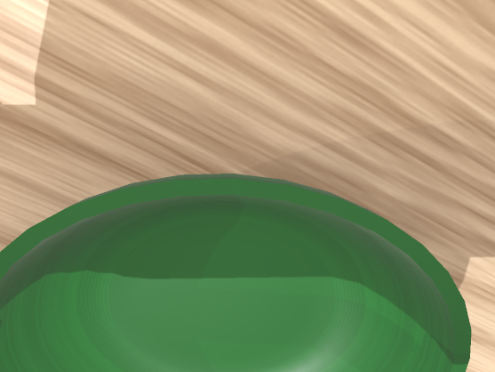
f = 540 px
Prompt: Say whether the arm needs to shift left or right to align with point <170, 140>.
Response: Point <170, 140>? left.

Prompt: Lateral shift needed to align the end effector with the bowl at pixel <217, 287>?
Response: That's 0.3 inches left.

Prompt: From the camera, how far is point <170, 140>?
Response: Point <170, 140> sits about 4.0 inches away.

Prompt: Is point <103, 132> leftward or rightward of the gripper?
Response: Left, no doubt.

